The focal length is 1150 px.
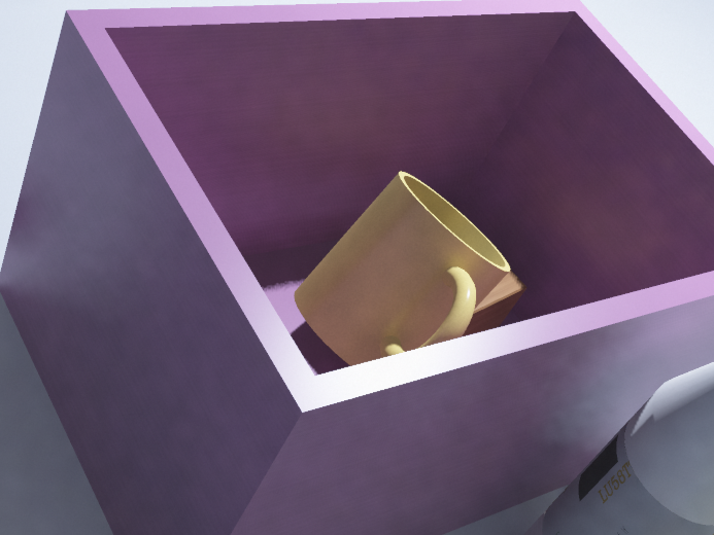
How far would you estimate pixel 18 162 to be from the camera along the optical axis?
63.3 cm

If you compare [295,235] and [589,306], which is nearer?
[589,306]

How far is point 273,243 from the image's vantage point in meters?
0.65

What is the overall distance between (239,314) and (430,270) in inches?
5.77

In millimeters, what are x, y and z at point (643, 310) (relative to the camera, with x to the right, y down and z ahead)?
(117, 17, 469)

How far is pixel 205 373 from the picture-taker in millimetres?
415

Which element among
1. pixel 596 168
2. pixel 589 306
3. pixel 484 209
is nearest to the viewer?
pixel 589 306

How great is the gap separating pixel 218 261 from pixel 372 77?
209 mm

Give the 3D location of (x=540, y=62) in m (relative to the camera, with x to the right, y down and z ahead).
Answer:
(0.103, -0.115, 0.646)

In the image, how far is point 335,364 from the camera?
61.6 cm

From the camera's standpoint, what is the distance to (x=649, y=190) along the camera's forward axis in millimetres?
603

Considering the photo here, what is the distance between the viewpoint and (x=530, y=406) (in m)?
0.48

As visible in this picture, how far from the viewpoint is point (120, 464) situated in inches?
19.19

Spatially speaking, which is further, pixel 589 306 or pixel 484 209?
pixel 484 209

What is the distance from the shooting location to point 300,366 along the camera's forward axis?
38.0 centimetres

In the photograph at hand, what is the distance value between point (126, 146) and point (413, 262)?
5.69 inches

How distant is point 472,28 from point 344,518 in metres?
0.26
